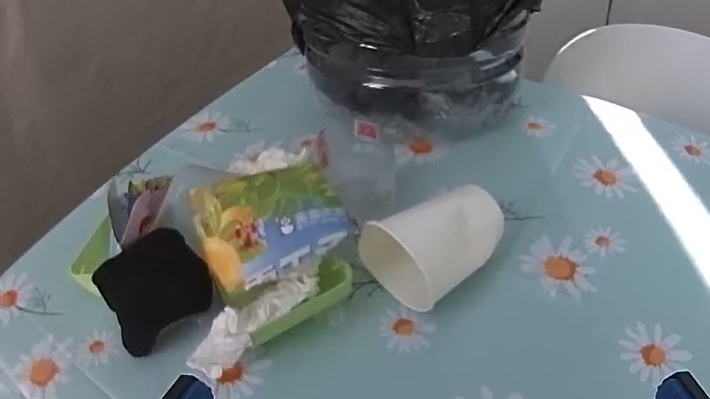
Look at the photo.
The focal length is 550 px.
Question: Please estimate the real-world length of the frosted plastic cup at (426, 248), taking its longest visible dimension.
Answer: About 4.1 inches

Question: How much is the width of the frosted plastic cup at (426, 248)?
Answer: About 2.4 inches

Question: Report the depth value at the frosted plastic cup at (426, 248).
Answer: About 14.1 inches

